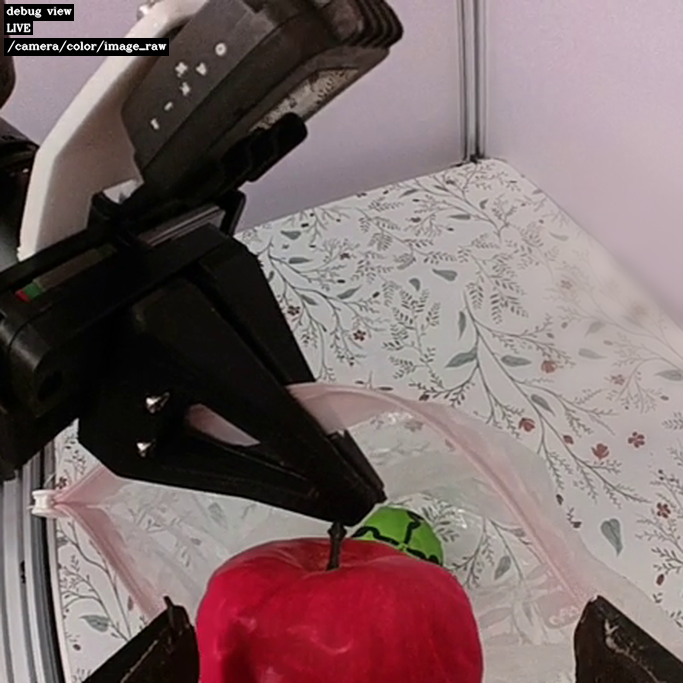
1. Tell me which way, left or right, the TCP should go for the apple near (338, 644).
left
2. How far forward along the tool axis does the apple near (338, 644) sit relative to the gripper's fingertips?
about 0.005 m
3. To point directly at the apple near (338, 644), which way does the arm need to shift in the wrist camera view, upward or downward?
down
